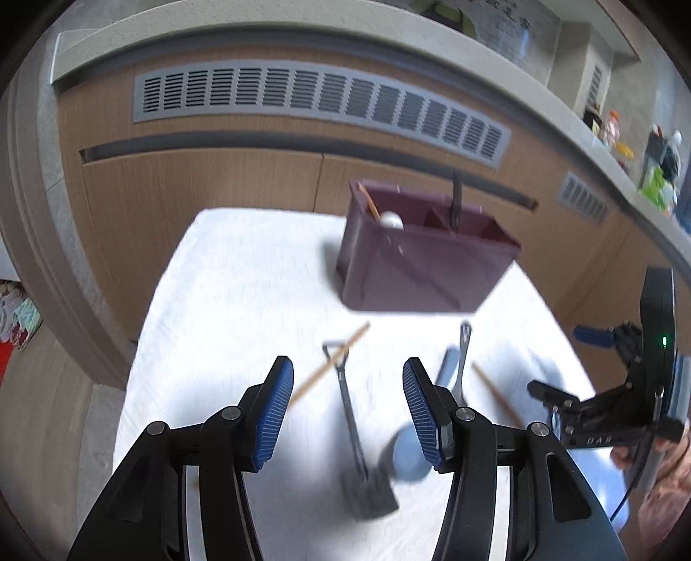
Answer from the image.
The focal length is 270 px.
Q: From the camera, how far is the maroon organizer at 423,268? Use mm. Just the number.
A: 235
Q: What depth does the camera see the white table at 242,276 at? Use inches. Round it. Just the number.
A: 10
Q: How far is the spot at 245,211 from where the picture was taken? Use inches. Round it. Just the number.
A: 14
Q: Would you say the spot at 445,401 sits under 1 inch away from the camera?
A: No
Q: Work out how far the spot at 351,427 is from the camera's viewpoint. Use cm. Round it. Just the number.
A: 18
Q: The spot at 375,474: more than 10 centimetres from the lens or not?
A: Yes
